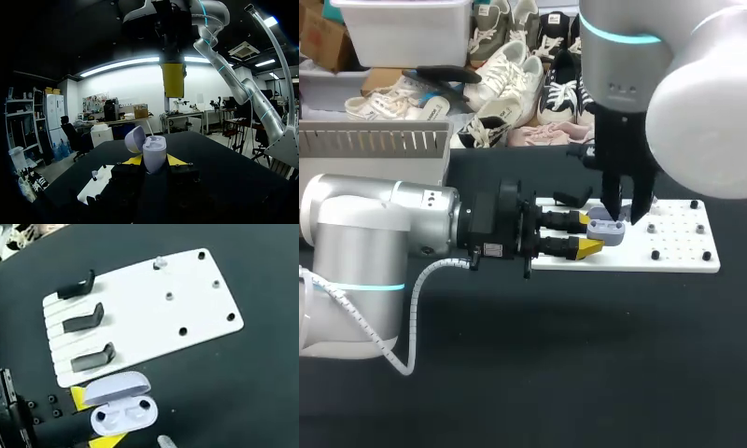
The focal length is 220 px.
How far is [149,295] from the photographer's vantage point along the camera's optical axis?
34.0 centimetres

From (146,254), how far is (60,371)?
0.795ft

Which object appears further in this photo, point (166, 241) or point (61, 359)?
point (166, 241)

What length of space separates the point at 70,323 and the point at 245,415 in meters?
0.29

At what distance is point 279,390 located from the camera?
0.30m

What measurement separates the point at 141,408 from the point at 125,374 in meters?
0.03

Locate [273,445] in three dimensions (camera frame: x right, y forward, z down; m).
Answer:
(0.197, 0.276, 0.168)

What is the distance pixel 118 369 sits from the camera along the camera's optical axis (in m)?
0.31

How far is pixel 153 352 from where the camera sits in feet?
1.03

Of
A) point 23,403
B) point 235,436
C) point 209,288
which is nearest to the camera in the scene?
point 23,403

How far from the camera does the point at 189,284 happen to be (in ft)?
1.13

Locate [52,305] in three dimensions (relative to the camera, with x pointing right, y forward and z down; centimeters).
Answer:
(-16.1, 34.2, -5.5)

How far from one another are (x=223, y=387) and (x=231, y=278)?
188mm

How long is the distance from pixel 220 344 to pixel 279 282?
0.18m

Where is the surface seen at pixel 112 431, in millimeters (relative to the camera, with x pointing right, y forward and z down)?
(-27, 146, 68)

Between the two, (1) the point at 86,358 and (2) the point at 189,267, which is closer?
(1) the point at 86,358

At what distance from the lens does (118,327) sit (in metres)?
0.33

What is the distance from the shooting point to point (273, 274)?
0.36 meters

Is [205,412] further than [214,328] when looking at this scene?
No

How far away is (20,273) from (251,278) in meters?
0.44

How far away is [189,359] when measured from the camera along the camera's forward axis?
12.54 inches

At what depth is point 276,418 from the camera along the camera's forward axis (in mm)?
288

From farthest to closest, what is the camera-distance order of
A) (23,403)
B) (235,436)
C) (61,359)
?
(61,359) → (235,436) → (23,403)
